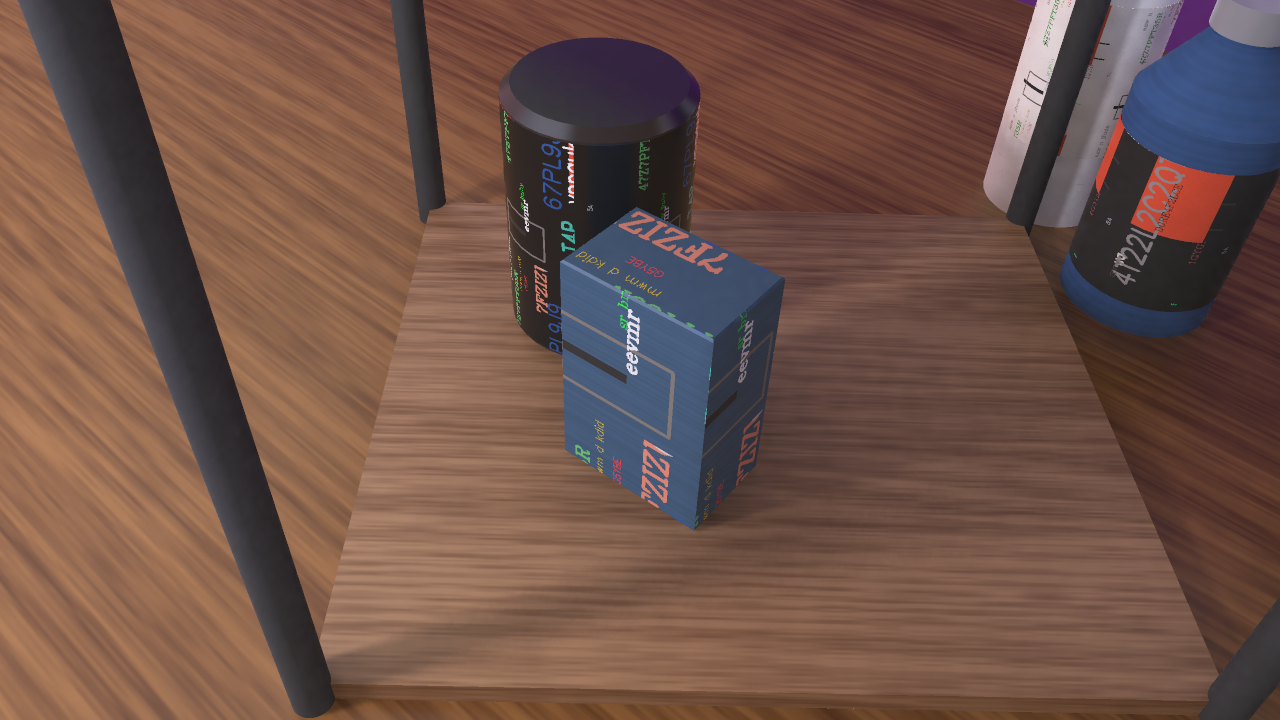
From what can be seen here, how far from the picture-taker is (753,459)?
39.3 centimetres

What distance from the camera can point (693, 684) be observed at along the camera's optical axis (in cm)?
33.2

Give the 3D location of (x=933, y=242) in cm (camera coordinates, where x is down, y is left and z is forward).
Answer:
(-5.6, -14.0, 50.5)

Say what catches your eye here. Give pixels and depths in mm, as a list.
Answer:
- can [589,157]: 366 mm
- box [666,362]: 333 mm

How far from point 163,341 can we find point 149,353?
0.249 metres

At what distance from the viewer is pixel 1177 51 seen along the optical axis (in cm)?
42.3

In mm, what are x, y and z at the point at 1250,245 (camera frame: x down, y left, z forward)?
(-57, -302, 526)

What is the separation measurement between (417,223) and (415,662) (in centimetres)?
24.8

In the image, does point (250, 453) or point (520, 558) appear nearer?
point (250, 453)

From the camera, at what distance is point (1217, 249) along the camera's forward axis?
441mm

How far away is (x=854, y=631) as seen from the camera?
13.70 inches

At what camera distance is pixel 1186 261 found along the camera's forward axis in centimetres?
44.4

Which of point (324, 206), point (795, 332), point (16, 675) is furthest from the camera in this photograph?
point (324, 206)

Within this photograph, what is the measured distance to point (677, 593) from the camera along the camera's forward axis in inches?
14.05

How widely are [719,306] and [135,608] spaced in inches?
8.68

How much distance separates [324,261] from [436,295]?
6.7 centimetres

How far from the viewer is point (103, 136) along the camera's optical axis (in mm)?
188

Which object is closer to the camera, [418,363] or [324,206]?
[418,363]
